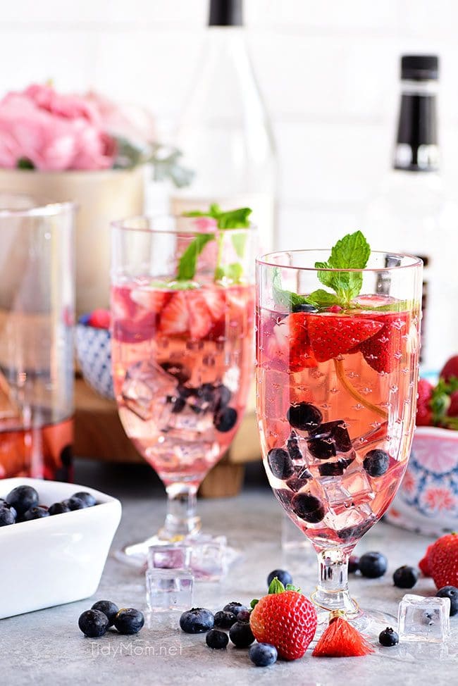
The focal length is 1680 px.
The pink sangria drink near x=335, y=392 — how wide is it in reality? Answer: About 7.8 centimeters
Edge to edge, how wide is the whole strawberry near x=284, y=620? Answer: About 3.3 centimeters
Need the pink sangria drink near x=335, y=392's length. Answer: About 18.6 centimeters
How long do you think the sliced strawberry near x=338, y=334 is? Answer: About 3.6 centimeters
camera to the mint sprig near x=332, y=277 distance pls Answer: About 83.2 centimeters
